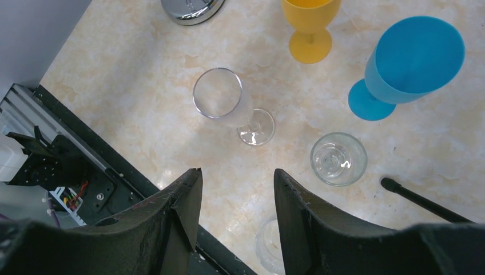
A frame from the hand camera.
**If the gripper pulled the yellow goblet seen at (310, 14) sideways toward itself, which way would the yellow goblet seen at (310, 14) slide, left or right, from the camera's view?**
left

**A scan reads the image's pixels row by row starting from the top. Which does it reach first, the blue goblet seen at (414, 62) or the yellow goblet seen at (310, 14)?**
the yellow goblet

**Told to pick the object farther right in the photo, which should the robot choose: the yellow goblet seen at (310, 14) or the blue goblet seen at (414, 62)?**
the blue goblet

**If the image is revealed gradually from the bottom up, which of the blue goblet seen at (414, 62) or the yellow goblet seen at (310, 14) appears last?**
the yellow goblet

**If air were blown at the blue goblet seen at (414, 62) from the photo's middle outward, which way would the blue goblet seen at (414, 62) be pushed, right or left?**
right

